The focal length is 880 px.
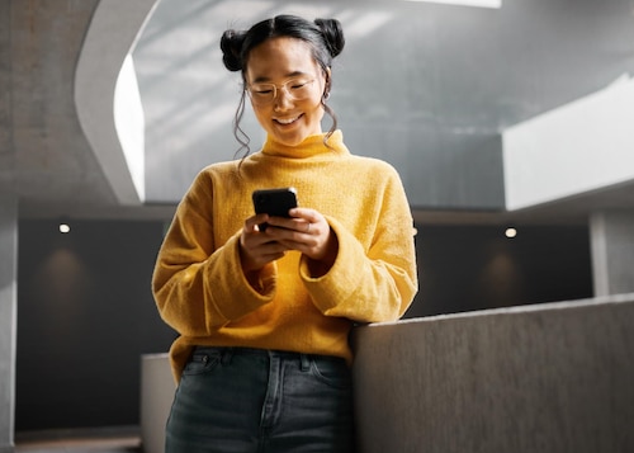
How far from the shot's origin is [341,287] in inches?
57.3

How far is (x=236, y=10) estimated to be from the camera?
11.9 m

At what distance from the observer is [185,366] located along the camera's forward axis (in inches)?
63.4

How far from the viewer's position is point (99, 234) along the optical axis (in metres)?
13.5

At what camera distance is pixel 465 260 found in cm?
1489

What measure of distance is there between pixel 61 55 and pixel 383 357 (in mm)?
4738

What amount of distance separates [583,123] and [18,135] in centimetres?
694

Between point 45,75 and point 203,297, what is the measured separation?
5046 millimetres

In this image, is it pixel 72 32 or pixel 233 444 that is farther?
pixel 72 32

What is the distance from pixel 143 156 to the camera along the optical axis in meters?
10.9

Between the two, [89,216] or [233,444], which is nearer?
[233,444]

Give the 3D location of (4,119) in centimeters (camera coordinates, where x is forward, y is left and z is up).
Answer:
(732, 259, 88)

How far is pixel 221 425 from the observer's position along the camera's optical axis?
145cm

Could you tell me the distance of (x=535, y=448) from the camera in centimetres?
105

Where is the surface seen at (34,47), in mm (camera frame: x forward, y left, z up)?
(5574, 1782, 1130)

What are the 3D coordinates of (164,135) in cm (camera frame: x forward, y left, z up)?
(1107, 192, 115)

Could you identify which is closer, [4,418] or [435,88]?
[4,418]

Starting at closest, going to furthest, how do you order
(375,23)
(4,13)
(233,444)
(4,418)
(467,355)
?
(467,355) < (233,444) < (4,13) < (4,418) < (375,23)

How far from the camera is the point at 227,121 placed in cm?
1143

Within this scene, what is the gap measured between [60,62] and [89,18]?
92cm

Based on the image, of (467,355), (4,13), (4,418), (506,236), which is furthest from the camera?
(506,236)

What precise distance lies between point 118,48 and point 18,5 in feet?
2.40

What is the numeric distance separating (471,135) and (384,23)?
2046 mm
